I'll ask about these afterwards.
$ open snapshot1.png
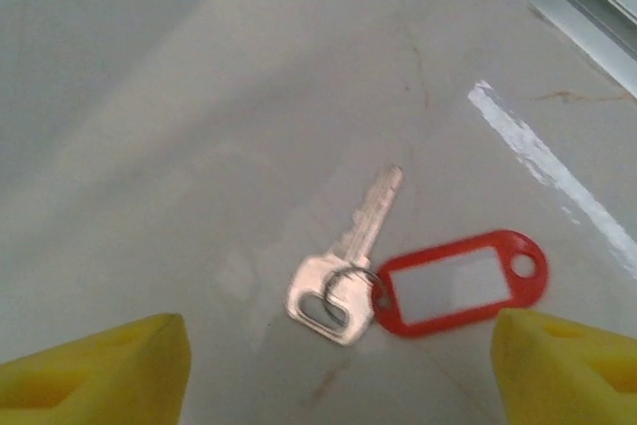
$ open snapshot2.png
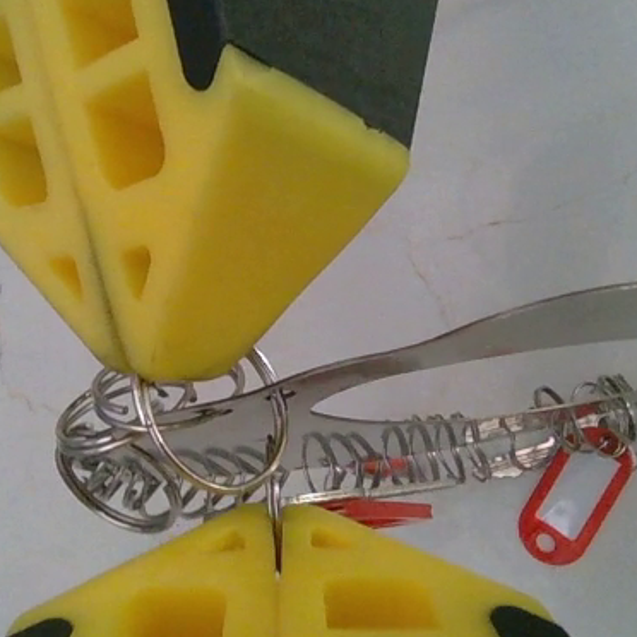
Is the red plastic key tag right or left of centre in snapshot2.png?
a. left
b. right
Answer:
b. right
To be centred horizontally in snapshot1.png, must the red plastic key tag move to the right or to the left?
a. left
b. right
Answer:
a. left
